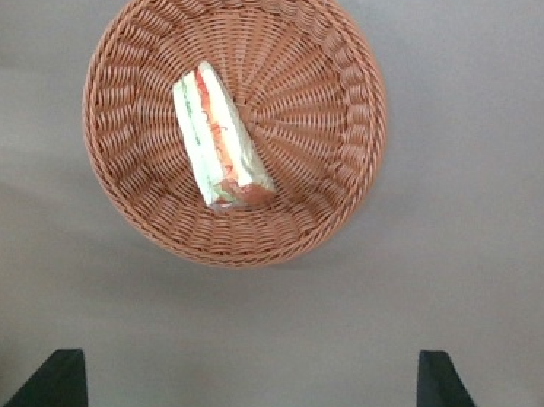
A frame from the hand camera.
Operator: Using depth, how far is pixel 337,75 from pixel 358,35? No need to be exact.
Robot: 6 centimetres.
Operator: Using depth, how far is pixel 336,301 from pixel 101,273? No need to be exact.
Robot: 27 centimetres.
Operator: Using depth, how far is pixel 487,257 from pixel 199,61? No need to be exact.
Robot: 37 centimetres.
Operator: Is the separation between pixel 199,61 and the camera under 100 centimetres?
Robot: Yes.
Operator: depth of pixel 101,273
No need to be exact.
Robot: 65 centimetres.
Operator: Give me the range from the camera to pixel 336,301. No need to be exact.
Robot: 64 centimetres.
